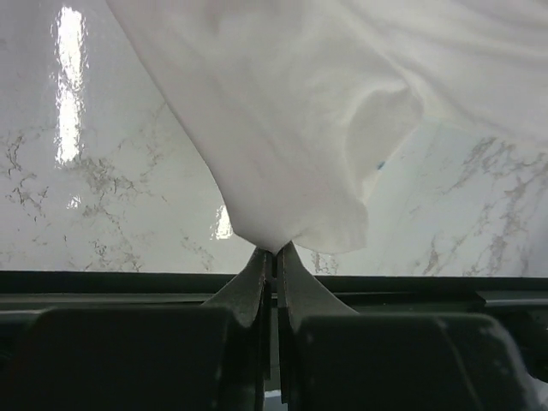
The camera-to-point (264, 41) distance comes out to 0.213 metres.
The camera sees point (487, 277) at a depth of 0.425 metres.
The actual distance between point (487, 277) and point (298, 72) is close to 0.370 metres.
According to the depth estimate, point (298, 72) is 0.229 metres from the camera.
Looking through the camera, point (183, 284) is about 0.276 metres away.
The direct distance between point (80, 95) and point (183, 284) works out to 0.158 metres.
